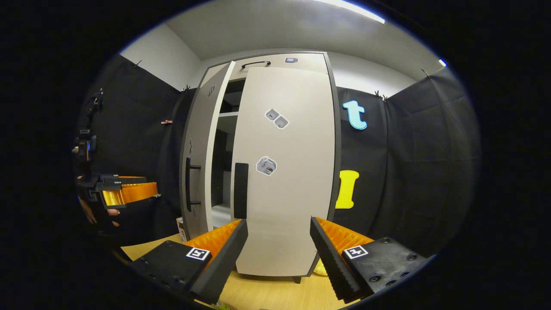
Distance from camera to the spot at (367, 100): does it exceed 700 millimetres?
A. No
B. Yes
B

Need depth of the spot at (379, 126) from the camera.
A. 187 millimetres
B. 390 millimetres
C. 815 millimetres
C

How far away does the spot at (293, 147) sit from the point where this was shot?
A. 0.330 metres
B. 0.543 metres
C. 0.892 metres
A

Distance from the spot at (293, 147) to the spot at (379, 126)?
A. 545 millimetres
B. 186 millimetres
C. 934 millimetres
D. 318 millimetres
C

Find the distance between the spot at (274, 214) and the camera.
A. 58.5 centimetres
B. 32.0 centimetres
B

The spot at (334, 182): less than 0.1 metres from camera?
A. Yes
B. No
B

